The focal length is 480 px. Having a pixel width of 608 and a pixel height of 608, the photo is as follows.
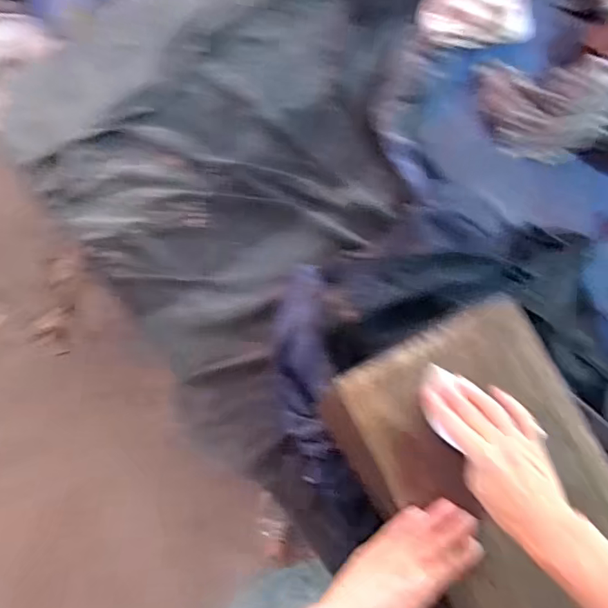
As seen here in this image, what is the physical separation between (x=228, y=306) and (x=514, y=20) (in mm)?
618

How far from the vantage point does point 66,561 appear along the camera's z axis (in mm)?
1177

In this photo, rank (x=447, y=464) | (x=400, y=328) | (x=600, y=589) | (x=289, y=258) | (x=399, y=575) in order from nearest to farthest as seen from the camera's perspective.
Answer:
(x=600, y=589), (x=399, y=575), (x=447, y=464), (x=400, y=328), (x=289, y=258)

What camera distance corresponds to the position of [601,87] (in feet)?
2.276

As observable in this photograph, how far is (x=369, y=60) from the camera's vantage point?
784 mm

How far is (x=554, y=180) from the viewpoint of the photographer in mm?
732

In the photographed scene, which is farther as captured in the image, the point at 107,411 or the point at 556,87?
the point at 107,411

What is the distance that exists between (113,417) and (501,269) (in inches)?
44.32

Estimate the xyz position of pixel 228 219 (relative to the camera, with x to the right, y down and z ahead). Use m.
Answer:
(-0.110, -0.122, 0.703)

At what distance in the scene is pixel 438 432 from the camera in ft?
1.647

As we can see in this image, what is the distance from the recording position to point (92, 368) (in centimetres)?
134.9

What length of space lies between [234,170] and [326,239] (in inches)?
7.13

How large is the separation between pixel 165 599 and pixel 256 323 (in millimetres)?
1011

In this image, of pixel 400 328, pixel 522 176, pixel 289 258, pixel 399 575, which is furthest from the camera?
pixel 522 176

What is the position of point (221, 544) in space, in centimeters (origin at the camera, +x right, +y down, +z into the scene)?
(-23.1, 67.9, 132.9)

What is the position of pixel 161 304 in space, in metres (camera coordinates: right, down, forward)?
(-0.198, 0.002, 0.669)

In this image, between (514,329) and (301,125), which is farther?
(301,125)

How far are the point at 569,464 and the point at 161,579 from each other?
1.157 m

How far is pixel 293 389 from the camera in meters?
0.623

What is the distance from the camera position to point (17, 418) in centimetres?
131.1

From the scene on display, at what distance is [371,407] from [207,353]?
0.246 m

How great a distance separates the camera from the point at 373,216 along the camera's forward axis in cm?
67.5

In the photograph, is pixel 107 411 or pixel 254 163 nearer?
pixel 254 163
